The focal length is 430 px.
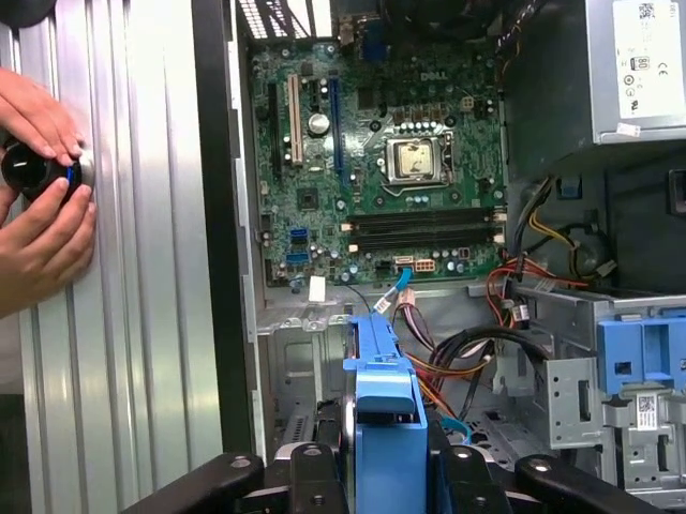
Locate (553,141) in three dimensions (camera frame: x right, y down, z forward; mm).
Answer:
(168, -96, 335)

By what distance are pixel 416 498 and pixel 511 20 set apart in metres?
0.416

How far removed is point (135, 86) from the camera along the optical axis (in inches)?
17.45

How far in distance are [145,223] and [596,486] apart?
17.62 inches

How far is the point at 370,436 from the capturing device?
4.83 inches

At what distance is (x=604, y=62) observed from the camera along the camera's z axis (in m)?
0.278

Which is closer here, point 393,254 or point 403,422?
point 403,422

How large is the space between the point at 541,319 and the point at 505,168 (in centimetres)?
16.0

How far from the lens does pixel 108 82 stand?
17.47 inches

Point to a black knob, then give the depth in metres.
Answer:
(31,169), 0.406 metres

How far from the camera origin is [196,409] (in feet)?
1.469

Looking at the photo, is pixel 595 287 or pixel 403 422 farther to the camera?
pixel 595 287

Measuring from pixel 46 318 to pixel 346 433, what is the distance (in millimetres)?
448

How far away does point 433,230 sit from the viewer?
420mm

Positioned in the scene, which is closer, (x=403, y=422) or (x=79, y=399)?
(x=403, y=422)

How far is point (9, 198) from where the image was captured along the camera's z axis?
0.410 m

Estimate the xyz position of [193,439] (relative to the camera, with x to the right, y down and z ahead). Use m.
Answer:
(-0.159, 0.189, 0.448)

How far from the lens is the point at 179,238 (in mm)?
444
